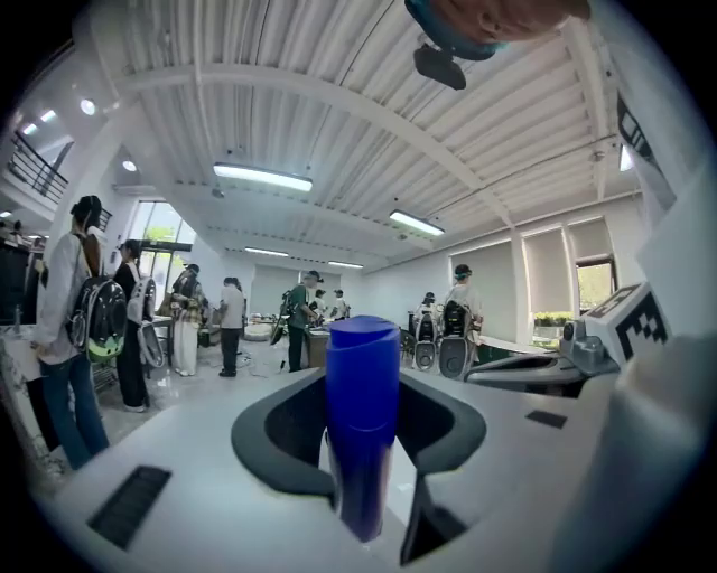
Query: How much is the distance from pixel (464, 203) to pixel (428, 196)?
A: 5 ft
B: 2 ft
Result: B: 2 ft
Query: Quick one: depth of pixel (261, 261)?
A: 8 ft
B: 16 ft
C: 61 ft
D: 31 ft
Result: B: 16 ft
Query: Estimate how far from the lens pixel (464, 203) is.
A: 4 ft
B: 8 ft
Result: B: 8 ft
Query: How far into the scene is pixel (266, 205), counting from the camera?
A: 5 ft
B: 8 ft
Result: B: 8 ft
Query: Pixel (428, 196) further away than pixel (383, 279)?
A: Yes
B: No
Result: B: No
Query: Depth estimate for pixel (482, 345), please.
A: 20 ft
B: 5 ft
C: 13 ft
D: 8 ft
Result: D: 8 ft
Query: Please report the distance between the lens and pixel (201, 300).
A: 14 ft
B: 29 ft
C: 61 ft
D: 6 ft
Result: D: 6 ft
